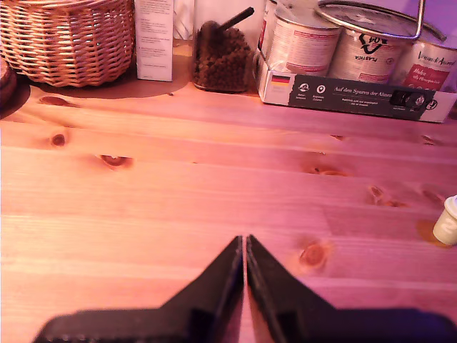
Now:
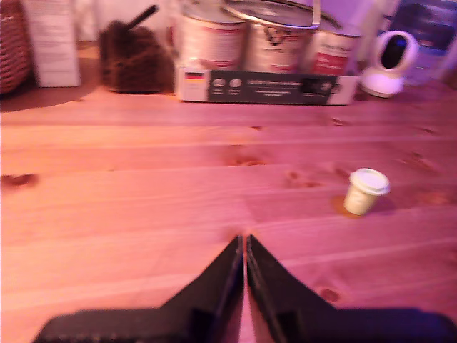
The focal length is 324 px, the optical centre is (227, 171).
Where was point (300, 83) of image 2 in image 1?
[391, 95]
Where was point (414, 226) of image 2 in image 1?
out of view
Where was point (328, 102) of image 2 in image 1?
[421, 118]
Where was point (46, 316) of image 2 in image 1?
[130, 289]
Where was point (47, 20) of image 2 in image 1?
[152, 17]
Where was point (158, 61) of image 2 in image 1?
[246, 62]
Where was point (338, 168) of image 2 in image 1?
[427, 190]
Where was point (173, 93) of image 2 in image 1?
[257, 94]
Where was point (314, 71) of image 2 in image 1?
[408, 83]
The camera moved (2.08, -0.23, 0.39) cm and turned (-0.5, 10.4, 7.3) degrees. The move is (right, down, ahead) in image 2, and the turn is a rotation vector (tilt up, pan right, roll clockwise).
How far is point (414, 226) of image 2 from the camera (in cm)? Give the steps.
Match in image 1: out of view, so can't triangulate
Depth by eye ≈ 34.8 cm
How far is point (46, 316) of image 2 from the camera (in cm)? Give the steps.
Match in image 1: (130, 289)
Lens distortion: small
Without the rotation = (130, 289) rotated by (0.5, -10.4, -7.3) degrees = (79, 310)
Parallax in x = 79 - 46 = 33 px
Pixels from centre = 79 - 227 = -148 px
Depth = (focal length · move right - pixels from centre · move ahead) / parallax = (324 · 2.08 - (-148) · 0.39) / 33 = (673.92 - (-57.72)) / 33 = 731.64 / 33 = 22.2 cm
